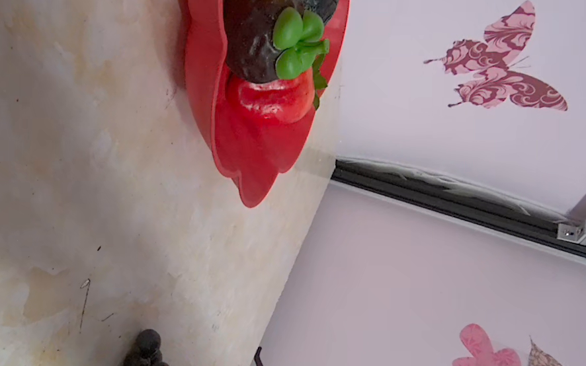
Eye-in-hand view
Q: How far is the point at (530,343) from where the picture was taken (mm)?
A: 802 mm or so.
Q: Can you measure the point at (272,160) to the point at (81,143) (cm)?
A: Roughly 18.6 cm.
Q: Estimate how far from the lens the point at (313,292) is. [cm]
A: I'd say 85.2 cm.
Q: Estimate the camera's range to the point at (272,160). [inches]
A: About 14.6 in from the camera.
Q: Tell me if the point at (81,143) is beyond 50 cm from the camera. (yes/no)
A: No.
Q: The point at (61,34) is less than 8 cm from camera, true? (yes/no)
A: No.
